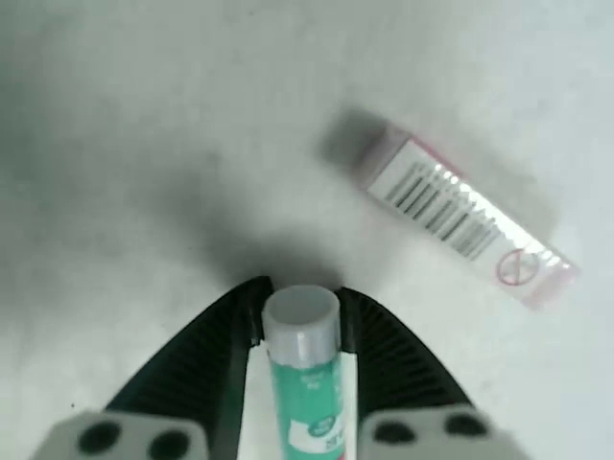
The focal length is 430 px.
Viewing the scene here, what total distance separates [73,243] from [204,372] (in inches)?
2.17

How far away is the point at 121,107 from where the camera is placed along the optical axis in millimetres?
103

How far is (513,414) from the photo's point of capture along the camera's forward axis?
0.152 m

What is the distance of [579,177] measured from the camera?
0.385ft

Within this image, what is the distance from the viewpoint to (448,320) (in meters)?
0.134

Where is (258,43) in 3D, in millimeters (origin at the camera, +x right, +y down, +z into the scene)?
(-13, -43, 100)

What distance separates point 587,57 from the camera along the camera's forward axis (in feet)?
0.345

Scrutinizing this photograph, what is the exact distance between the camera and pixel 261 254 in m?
0.123

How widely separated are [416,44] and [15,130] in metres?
0.098

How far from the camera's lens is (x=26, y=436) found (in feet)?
0.468

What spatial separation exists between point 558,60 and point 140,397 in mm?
121

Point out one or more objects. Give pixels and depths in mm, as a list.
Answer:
- glue stick (304,384): 110 mm

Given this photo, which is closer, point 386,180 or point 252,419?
point 386,180

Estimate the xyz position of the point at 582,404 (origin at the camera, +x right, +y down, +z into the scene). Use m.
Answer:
(0.094, 0.062, 0.152)

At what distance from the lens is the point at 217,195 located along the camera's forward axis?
113 millimetres

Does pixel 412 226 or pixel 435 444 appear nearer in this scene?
pixel 435 444

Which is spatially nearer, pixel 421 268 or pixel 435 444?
pixel 435 444

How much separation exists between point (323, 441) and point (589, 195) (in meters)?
0.101
